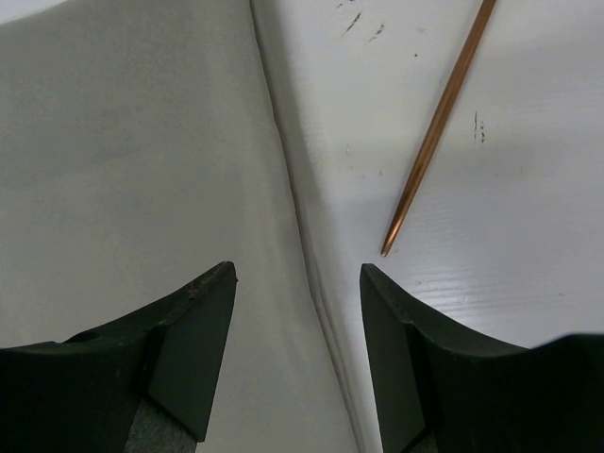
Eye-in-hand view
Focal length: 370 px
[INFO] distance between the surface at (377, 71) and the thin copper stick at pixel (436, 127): 4.4 cm
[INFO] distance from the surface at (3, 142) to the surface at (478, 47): 28.1 cm
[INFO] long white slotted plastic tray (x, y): Not in frame
